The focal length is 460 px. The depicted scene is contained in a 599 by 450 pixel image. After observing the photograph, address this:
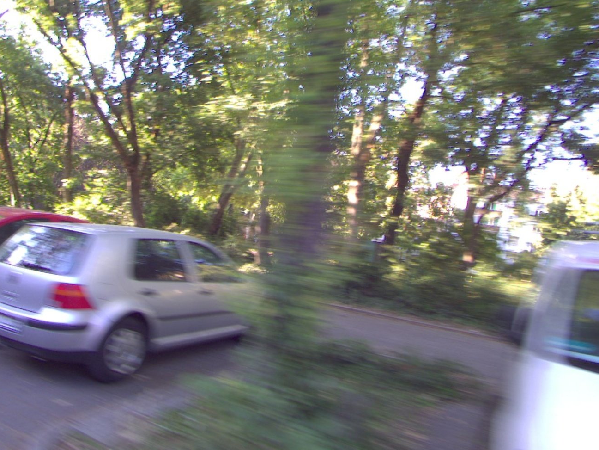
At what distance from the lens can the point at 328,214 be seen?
9.36 ft

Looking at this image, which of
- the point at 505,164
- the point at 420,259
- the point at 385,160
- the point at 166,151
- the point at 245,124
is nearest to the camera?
the point at 245,124

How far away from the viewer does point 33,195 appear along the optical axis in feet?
74.8

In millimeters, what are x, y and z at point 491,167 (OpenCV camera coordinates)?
(4956, -1422, 12514)

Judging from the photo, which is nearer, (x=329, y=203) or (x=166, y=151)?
(x=329, y=203)

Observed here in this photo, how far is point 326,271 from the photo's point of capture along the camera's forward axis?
2.36 m

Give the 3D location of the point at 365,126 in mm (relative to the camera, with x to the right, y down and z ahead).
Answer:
(373, -544, 2714)

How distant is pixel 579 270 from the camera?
2958 mm

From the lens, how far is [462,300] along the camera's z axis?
9.94m

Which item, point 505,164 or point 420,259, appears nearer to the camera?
point 420,259

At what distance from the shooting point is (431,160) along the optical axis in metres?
11.9

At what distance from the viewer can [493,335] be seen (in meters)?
9.15

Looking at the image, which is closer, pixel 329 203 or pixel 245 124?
pixel 245 124

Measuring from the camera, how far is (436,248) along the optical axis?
42.6 feet

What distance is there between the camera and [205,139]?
19.4 metres

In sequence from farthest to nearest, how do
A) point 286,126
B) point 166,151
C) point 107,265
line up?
point 166,151 > point 107,265 > point 286,126

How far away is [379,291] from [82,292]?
7953 mm

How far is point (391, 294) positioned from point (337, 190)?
855 cm

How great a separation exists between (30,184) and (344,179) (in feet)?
81.7

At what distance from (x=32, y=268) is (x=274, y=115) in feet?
8.82

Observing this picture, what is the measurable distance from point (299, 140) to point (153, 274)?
2.73m

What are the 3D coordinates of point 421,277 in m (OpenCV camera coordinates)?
(2.70, 1.12, 10.39)

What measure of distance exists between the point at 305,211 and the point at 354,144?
484 mm
